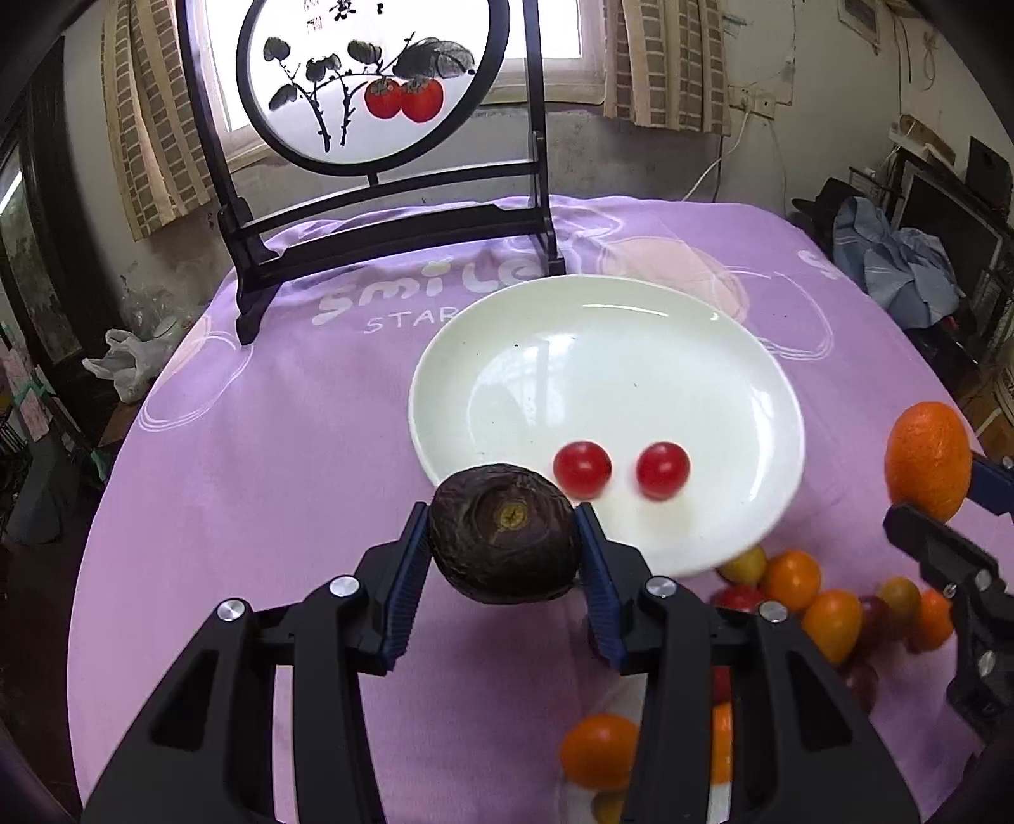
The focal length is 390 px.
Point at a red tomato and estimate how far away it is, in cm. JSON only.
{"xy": [663, 464], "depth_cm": 19.0}
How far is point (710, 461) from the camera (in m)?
0.217
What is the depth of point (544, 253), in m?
0.374
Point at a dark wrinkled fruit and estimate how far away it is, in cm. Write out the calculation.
Location: (501, 525)
Endpoints: (430, 542), (573, 526)
Size in the image = sqrt((573 - 430)^2 + (542 - 526)^2) = 144 px
True size ≈ 4.1 cm
Distance from the camera = focal length * true size / size in the image = 390 * 4.1 / 144 = 11.1 cm
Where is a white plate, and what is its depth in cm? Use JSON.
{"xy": [621, 364], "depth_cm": 28.0}
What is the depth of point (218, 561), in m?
0.194
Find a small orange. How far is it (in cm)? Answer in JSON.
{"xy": [790, 582], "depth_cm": 14.3}
